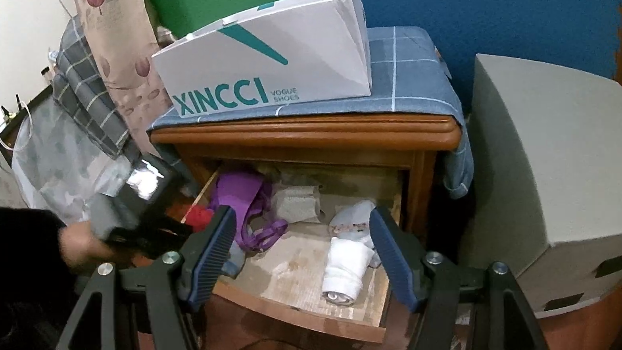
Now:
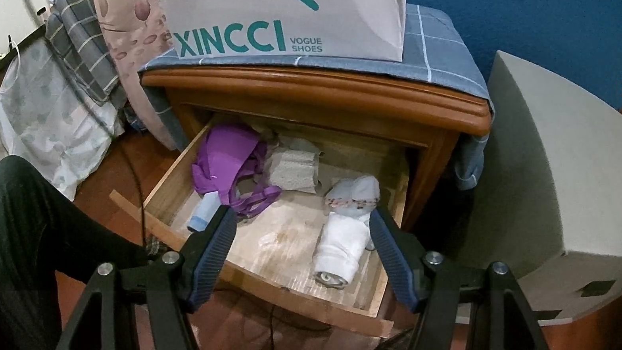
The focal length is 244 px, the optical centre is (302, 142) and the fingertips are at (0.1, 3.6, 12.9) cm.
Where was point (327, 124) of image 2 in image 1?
[315, 161]
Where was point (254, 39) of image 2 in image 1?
[240, 95]
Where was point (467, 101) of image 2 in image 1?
[431, 122]
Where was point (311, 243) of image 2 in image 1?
[319, 268]
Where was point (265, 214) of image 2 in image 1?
[276, 246]
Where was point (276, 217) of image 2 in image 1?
[287, 248]
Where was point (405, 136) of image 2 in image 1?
[386, 161]
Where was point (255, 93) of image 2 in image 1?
[248, 142]
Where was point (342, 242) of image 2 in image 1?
[345, 263]
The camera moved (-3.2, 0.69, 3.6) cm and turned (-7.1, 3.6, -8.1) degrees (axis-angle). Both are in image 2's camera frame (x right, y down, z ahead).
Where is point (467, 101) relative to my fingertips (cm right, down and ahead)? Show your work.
Match in image 1: (431, 122)
Lens distortion: too large to triangulate
Estimated depth ~ 17.7 cm
Right of the camera ~ 14.5 cm
Down from the camera ~ -3.6 cm
Offset = (right, down, depth) - fingertips = (14.5, -3.6, 17.7) - (0.1, 3.6, 12.9) = (14.4, -7.2, 4.8) cm
Between the fingers? no
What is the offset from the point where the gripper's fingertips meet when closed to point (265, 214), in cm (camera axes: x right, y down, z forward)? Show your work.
Match in image 1: (276, 246)
Lens distortion: too large to triangulate
Estimated depth ~ 37.1 cm
Right of the camera ~ -5.9 cm
Down from the camera ~ 11.4 cm
Offset = (right, down, depth) - fingertips = (-5.9, 11.4, 37.1) - (0.1, 3.6, 12.9) = (-6.0, 7.8, 24.2) cm
Between the fingers? no
